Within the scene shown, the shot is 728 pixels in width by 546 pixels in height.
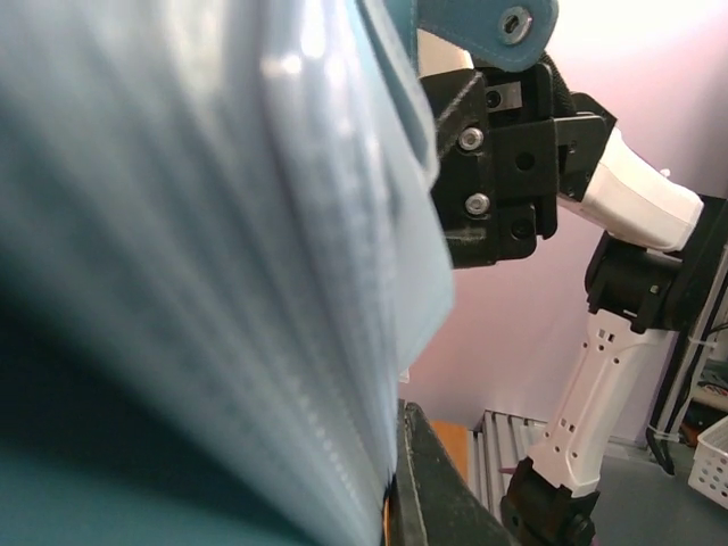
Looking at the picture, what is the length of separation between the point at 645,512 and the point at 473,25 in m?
0.761

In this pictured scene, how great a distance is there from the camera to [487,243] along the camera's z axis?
0.501ft

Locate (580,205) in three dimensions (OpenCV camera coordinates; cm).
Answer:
(15.8, -4.6, 31.7)

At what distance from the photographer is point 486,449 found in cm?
74.6

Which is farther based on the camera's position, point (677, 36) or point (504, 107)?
point (677, 36)

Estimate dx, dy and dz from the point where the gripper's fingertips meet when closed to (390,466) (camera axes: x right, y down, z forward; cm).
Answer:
(0.4, -0.4, -2.9)

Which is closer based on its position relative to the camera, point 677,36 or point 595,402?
point 595,402

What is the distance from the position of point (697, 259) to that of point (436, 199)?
1.171 feet

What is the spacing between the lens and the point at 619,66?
62.5cm

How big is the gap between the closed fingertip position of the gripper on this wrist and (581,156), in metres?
0.231

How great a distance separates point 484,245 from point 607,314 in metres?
0.356

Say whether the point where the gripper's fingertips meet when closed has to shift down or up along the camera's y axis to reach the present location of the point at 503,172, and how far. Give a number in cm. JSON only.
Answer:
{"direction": "up", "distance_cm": 7.0}

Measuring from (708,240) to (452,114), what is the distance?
373mm

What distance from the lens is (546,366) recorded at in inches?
31.20

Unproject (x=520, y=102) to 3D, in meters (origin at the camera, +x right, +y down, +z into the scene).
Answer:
(0.057, -0.060, 0.159)

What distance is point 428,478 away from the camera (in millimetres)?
63

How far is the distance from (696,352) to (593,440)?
397mm

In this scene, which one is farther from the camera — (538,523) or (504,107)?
(538,523)

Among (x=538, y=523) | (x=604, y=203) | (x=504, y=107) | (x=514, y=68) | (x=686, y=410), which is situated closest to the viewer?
(x=514, y=68)

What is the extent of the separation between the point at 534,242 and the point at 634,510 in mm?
686

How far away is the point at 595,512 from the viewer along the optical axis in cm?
63.2

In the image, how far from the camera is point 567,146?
0.249 meters

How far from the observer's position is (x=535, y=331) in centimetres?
77.4

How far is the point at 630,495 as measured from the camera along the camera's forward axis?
668mm

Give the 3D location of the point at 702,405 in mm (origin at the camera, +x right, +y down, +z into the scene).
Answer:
(650, 258, 838)

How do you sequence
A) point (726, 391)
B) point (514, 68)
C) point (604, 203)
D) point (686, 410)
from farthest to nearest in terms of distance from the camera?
point (726, 391)
point (686, 410)
point (604, 203)
point (514, 68)

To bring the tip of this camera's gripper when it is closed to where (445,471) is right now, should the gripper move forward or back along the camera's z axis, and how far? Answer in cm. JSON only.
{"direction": "back", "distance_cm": 3.0}
